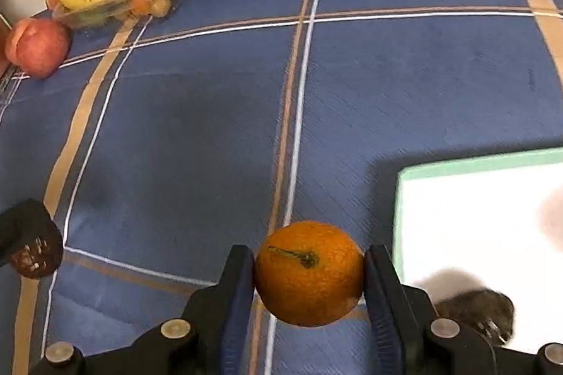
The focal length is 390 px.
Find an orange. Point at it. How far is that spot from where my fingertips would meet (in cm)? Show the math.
Where the fingertips would meet: pixel (307, 263), depth: about 12.9 cm
Orange: pixel (309, 272), depth: about 10.4 cm
Ahead = object depth - fingertip depth = 10.4 - 12.9 = -2.5 cm
Right of the fingertips: about 0.0 cm
Down from the fingertips: about -0.4 cm
Straight-line distance = sqrt(ahead^2 + right^2 + down^2) = sqrt((-2.5)^2 + 0.0^2 + (-0.4)^2) = 2.5 cm
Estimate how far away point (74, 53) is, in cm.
41.8
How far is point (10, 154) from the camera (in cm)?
36.2
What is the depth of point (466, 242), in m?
0.20
